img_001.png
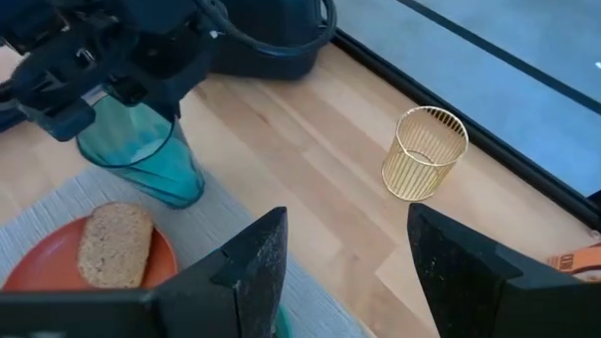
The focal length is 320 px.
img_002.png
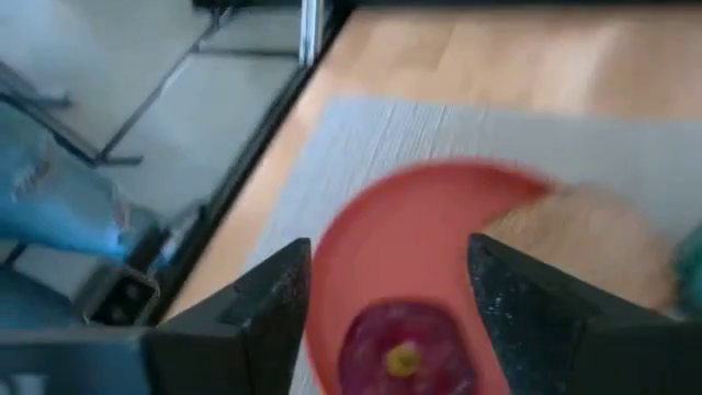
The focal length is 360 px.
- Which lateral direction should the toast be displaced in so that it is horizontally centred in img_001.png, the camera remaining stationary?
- right
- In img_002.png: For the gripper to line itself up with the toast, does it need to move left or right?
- right
